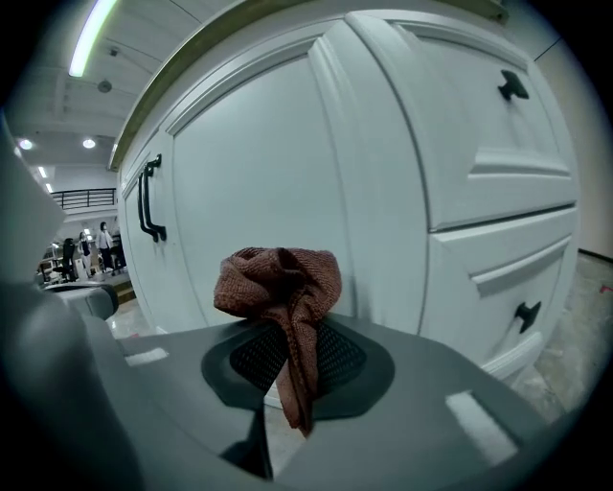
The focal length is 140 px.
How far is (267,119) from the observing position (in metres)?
0.093

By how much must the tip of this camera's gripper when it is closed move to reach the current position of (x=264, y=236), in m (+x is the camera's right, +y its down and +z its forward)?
(-0.025, -0.057, 0.004)

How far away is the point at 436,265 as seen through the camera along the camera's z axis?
0.076 m

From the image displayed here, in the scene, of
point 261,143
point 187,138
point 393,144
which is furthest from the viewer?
point 187,138

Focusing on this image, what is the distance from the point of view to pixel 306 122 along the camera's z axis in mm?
86

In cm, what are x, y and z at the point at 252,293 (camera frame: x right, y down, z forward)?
(-3.2, 3.1, 8.0)

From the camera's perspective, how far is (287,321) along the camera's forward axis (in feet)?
0.271

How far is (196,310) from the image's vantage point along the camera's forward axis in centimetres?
15.9

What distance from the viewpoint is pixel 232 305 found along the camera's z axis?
0.072 meters

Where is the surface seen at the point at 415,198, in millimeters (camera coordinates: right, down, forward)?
(67, -26, 75)

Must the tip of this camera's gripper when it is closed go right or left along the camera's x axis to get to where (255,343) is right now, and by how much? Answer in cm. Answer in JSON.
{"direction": "left", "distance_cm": 1.9}

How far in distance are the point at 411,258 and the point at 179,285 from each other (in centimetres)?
26.1

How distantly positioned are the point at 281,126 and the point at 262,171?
0.123ft

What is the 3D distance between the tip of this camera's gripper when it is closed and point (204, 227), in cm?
11.9

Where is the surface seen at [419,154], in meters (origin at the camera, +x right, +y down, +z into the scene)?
(0.070, -0.054, 0.069)

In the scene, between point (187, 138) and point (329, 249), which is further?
point (187, 138)

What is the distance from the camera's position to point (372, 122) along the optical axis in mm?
74

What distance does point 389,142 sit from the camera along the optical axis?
73 millimetres

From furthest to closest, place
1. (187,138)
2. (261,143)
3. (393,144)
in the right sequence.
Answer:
(187,138), (261,143), (393,144)

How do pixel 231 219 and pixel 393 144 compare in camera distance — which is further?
pixel 231 219

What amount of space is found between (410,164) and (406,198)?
2.2 centimetres

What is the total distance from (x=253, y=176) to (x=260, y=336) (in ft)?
0.356

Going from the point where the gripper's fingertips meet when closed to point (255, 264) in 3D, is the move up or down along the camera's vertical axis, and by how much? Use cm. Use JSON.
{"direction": "up", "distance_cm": 3.9}

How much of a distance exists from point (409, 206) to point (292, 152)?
0.085m

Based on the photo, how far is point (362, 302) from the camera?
97mm

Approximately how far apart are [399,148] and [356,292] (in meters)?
0.100
